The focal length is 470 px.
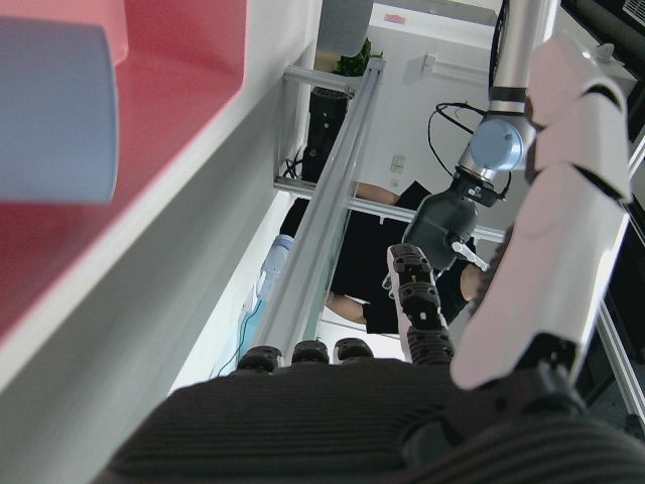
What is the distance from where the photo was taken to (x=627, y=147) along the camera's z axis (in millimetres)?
83

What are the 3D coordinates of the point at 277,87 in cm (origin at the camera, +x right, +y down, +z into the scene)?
(-10.3, -35.3, 104.1)

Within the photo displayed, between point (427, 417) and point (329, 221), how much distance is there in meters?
0.517

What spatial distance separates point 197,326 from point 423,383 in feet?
2.614

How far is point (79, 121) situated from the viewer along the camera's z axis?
0.194m

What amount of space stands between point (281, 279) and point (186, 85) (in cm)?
20.8

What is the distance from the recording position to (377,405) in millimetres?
85

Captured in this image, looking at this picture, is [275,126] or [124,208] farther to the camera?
[275,126]

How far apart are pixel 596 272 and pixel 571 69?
0.047 meters

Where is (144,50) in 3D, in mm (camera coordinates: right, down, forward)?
(-156, -169, 405)

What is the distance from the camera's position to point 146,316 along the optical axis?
60.1cm

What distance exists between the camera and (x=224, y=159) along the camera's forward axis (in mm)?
773

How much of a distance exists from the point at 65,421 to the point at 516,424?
50.7 centimetres

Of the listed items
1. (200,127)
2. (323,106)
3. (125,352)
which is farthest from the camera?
(323,106)

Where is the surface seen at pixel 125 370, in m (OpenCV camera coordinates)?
(-0.243, 0.153, 0.573)

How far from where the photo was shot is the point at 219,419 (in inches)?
3.27

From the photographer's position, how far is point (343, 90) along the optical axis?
3.554ft

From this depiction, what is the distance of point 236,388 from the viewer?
0.090 m

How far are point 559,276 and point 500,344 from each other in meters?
0.014

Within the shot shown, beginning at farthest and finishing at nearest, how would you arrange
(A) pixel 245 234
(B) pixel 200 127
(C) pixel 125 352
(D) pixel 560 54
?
(A) pixel 245 234, (C) pixel 125 352, (B) pixel 200 127, (D) pixel 560 54

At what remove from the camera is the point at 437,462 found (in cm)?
6.8

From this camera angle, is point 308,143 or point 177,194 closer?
point 177,194

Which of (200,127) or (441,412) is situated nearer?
(441,412)
